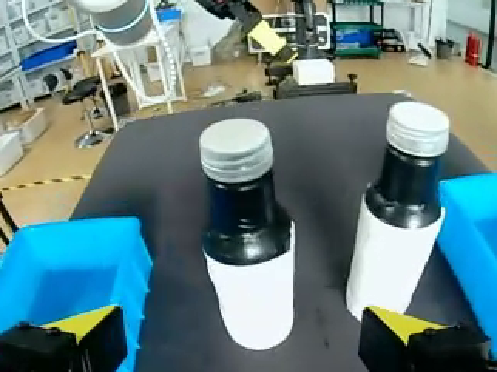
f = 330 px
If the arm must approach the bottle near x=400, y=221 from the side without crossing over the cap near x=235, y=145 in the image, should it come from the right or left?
Right

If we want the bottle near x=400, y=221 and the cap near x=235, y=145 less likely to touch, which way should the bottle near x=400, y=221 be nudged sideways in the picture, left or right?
Right

